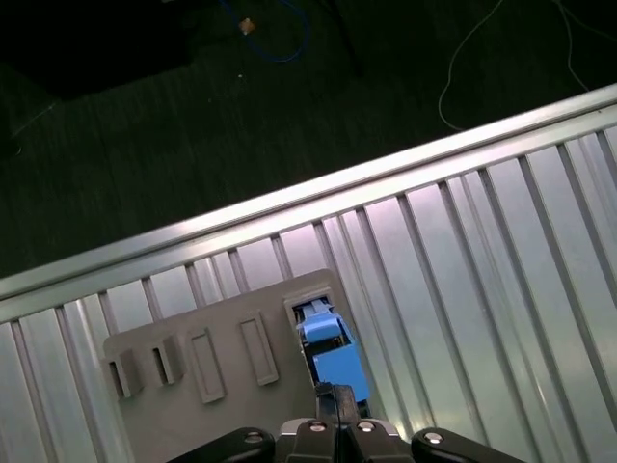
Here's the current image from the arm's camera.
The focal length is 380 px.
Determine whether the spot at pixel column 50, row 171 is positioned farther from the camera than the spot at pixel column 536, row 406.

Yep

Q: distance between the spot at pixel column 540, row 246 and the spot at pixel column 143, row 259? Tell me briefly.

About 0.36 metres.

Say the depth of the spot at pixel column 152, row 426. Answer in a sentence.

It's about 0.32 metres away.

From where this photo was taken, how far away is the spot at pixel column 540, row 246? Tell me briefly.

Approximately 0.35 metres.

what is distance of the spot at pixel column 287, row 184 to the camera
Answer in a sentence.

I'd say 1.16 metres.

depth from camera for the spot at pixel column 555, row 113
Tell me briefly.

About 0.35 metres from the camera.

